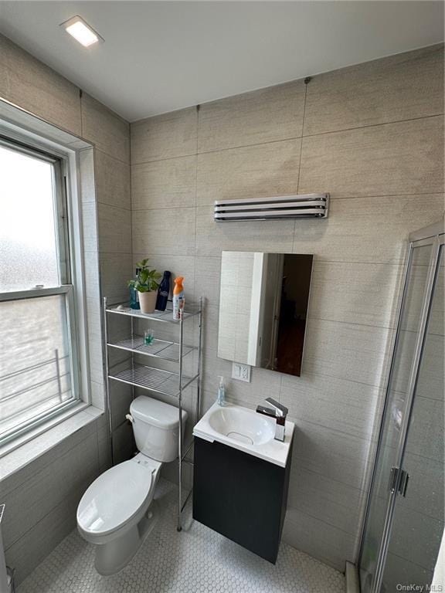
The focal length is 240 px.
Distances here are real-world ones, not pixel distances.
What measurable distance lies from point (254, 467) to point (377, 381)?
0.72 m

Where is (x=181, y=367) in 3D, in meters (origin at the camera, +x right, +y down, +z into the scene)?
(-0.25, 0.44, 1.48)

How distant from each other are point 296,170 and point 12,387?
6.27ft

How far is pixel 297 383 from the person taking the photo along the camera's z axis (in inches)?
52.0

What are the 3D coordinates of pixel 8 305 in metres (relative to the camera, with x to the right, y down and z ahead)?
(-1.13, 0.05, 1.27)

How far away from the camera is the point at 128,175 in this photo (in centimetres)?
162

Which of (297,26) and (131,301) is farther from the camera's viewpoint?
(131,301)

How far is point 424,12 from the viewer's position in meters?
0.81

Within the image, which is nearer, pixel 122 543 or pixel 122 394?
pixel 122 543

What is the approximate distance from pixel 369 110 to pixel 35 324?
202cm

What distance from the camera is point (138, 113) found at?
58.0 inches

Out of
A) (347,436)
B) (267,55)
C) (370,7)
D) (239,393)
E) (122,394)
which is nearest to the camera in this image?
(370,7)

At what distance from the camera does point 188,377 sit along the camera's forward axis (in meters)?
1.58

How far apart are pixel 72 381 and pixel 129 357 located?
1.26 feet

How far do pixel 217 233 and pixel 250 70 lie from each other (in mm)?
755

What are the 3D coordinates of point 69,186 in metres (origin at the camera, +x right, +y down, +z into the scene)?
(-0.93, -0.67, 1.47)

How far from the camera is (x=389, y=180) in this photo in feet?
3.43

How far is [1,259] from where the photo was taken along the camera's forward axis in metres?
1.22

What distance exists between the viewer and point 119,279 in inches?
64.2

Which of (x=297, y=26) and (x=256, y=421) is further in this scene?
(x=256, y=421)

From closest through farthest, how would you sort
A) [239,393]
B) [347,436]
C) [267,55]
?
[267,55], [347,436], [239,393]

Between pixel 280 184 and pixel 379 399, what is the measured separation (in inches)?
46.2

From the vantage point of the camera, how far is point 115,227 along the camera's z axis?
156 centimetres
